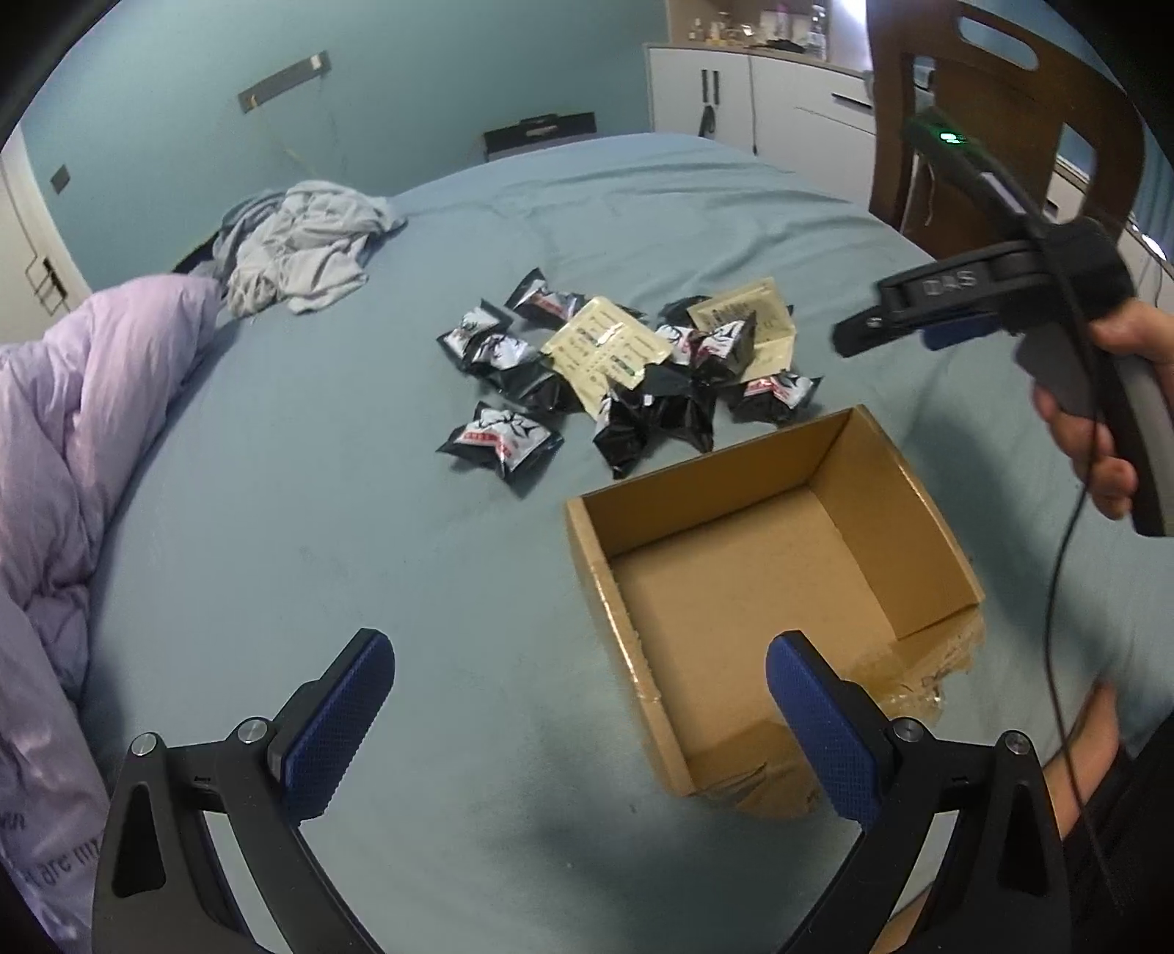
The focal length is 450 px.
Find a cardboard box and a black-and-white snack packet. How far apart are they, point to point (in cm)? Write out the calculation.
Cardboard box: at (808, 528), depth: about 25.8 cm
Black-and-white snack packet: at (503, 442), depth: about 27.9 cm
Offset in the image plane: about 19.8 cm
Depth offset = 27.9 - 25.8 = 2.1 cm
Distance = sqrt(offset in the image plane^2 + depth offset^2) = sqrt(19.8^2 + 2.1^2) = 19.9 cm
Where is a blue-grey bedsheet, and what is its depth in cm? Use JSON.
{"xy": [499, 813], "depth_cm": 19.0}
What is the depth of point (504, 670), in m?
0.23
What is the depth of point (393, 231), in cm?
57.1
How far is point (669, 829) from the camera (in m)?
0.18
